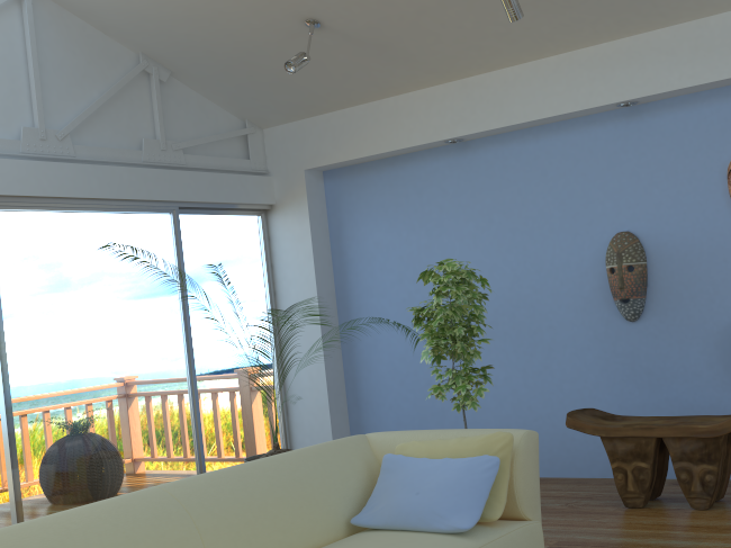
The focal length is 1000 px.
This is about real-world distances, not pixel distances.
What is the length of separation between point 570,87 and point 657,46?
0.56m

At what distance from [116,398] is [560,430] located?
107 inches

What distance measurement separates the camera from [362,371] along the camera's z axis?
709 cm

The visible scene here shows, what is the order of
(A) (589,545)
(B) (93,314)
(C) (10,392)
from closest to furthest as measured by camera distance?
(A) (589,545) → (C) (10,392) → (B) (93,314)

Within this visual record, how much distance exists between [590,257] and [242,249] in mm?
2515

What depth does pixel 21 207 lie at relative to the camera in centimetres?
573

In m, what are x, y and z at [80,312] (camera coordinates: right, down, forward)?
(-1.66, 0.23, 5.97)

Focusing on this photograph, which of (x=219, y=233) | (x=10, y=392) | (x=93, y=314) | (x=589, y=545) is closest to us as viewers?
(x=589, y=545)

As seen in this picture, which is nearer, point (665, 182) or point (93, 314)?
point (665, 182)

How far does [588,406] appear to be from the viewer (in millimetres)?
6016

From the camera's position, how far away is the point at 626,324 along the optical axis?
5.85 meters

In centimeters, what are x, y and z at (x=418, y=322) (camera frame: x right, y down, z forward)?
(30, 27, 556)

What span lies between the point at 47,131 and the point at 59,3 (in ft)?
2.66

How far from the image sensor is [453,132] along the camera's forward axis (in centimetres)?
632

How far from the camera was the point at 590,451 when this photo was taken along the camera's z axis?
6.02 meters

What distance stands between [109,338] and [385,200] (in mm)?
2059

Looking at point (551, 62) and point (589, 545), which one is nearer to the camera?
point (589, 545)

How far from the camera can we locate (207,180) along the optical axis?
677 centimetres

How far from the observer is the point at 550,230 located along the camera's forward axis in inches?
242

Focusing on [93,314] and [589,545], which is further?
[93,314]

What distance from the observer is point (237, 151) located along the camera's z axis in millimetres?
7169

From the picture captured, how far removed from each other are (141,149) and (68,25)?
2.77 ft

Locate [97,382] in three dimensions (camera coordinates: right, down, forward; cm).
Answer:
(-158, 64, 601)
